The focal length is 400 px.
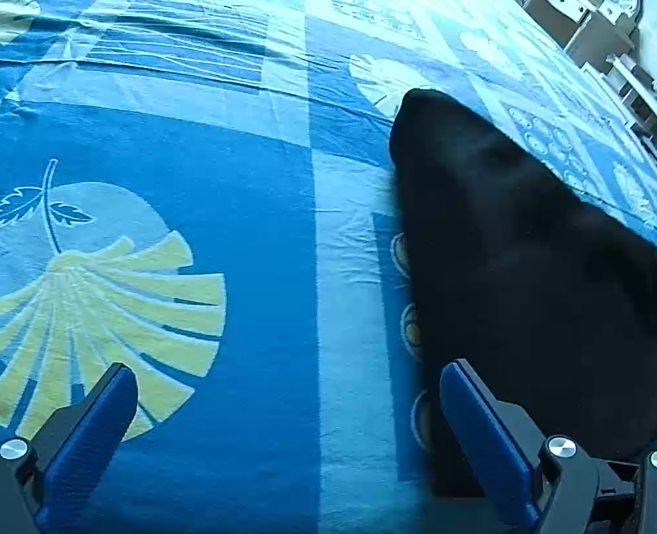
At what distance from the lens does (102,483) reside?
12.7cm

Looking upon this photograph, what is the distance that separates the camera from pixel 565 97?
2.107ft

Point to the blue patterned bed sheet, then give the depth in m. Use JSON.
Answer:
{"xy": [172, 147], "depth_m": 0.230}

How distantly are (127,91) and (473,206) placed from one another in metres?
0.245

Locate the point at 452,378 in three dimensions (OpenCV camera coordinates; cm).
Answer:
(3.6, 3.2, 10.8)

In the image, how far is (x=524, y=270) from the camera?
0.201 metres

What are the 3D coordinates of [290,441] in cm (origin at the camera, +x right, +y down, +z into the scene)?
(-1.6, 7.8, 16.9)

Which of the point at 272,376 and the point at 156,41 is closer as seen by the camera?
the point at 272,376

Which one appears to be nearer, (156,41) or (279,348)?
(279,348)

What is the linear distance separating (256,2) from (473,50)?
36.7cm

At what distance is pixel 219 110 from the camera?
26.2cm

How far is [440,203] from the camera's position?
23.3 centimetres

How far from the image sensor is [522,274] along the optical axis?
0.199 metres

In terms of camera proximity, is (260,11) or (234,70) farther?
(260,11)

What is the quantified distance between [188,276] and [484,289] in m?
0.151

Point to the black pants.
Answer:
(538,278)

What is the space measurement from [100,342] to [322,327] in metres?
0.109

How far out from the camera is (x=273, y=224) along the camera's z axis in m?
0.228

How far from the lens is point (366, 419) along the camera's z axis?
188 mm
